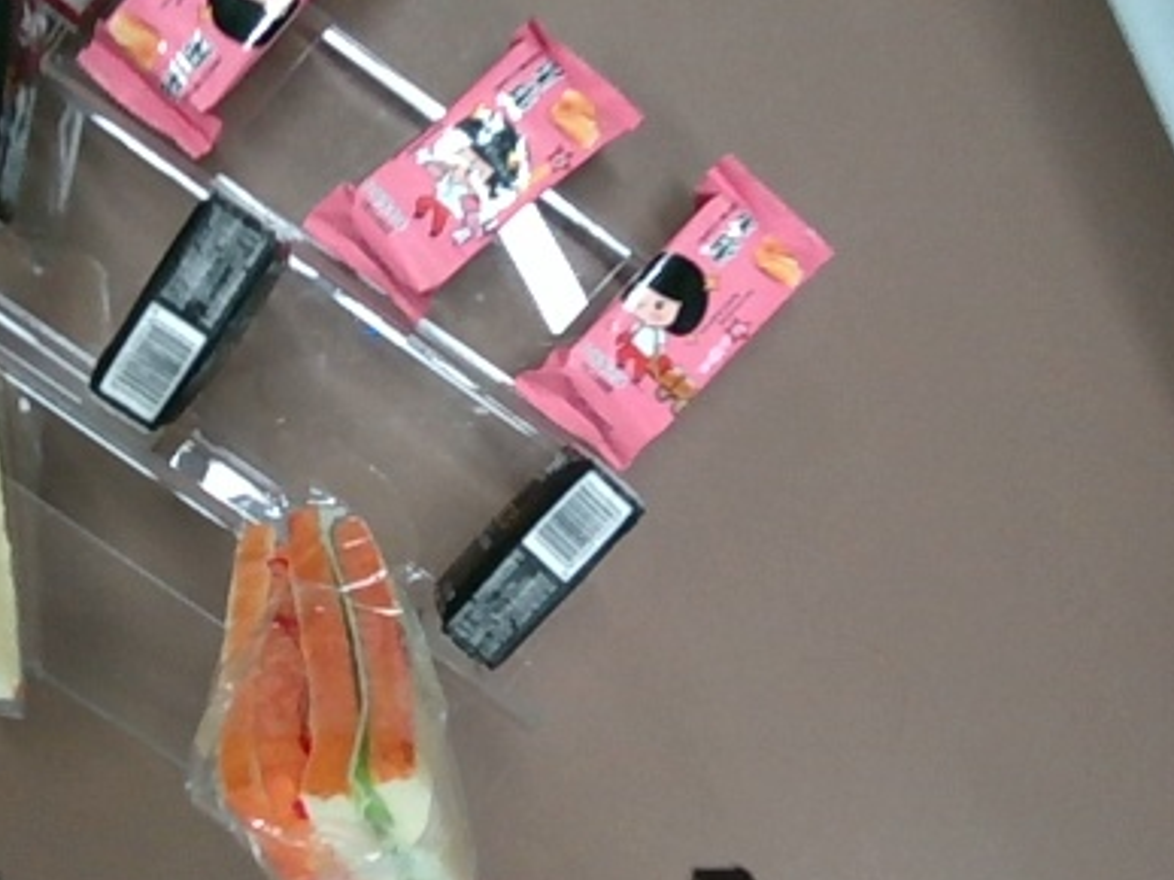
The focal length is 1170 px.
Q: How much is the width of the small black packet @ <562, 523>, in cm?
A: 3 cm or so.
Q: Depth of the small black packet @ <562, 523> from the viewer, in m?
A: Depth: 0.37 m.
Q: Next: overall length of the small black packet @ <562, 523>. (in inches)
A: It's about 3 in long.
